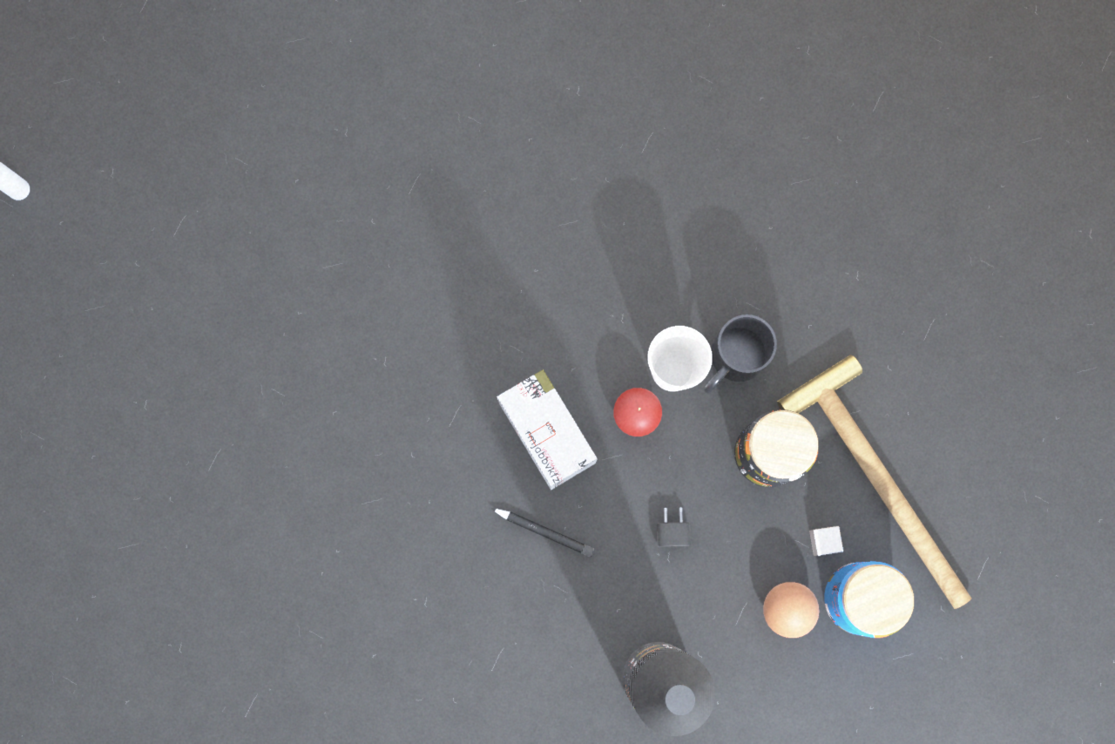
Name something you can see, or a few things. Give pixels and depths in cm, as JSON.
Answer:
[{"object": "cup", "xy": [679, 358], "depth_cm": 179.7}, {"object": "plug", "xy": [673, 531], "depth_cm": 174.4}]

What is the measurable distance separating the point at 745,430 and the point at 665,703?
396mm

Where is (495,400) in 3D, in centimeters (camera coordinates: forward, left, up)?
(179.3, 7.8, -3.6)

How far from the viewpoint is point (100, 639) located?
1.750 metres

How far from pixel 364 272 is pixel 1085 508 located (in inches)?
37.55

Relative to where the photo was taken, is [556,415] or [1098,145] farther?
[1098,145]

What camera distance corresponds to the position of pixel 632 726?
1736 mm

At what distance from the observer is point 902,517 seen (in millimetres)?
1749

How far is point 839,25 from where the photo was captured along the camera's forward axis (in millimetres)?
1865

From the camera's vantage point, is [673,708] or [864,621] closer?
[673,708]

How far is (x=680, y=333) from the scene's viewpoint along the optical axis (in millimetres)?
1718

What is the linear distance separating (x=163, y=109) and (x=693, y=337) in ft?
2.464

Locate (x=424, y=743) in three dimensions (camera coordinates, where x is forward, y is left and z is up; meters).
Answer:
(1.733, 0.162, -0.452)

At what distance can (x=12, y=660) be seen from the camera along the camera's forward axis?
1.747 metres

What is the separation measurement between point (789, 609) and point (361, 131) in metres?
0.811

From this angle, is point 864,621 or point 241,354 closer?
point 864,621

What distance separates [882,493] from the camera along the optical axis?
1756 mm

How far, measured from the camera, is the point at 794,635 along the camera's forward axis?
1.705 m
